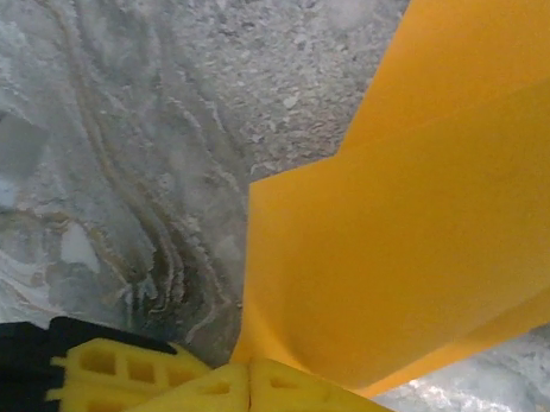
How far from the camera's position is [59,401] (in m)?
0.103

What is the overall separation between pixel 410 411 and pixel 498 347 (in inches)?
1.13

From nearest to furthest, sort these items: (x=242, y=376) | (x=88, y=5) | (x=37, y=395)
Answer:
(x=242, y=376), (x=37, y=395), (x=88, y=5)

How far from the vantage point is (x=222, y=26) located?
123mm

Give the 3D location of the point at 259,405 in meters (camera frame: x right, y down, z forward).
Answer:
(-0.002, 0.031, 0.072)

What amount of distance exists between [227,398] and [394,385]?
0.059m

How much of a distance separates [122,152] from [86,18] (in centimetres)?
4.5

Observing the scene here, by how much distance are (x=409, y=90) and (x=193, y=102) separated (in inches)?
2.44

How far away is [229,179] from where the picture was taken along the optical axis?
13.1cm

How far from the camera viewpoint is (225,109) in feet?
0.419

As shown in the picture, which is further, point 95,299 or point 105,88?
point 95,299

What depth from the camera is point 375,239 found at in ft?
0.327

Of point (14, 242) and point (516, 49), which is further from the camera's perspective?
point (14, 242)

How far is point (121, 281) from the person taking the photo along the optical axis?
0.161m

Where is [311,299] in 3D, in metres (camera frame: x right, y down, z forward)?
(0.008, 0.022, 0.109)

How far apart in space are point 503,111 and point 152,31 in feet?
0.320

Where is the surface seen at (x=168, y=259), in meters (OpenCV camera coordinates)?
(-0.035, 0.017, 0.148)

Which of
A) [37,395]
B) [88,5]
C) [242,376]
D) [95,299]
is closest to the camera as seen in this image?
[242,376]

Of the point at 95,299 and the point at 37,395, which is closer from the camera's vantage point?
the point at 37,395

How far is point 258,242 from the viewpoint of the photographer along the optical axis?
4.96 inches

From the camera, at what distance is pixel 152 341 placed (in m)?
0.142

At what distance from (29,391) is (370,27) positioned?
4.51 inches

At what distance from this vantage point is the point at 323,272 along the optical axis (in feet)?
0.351
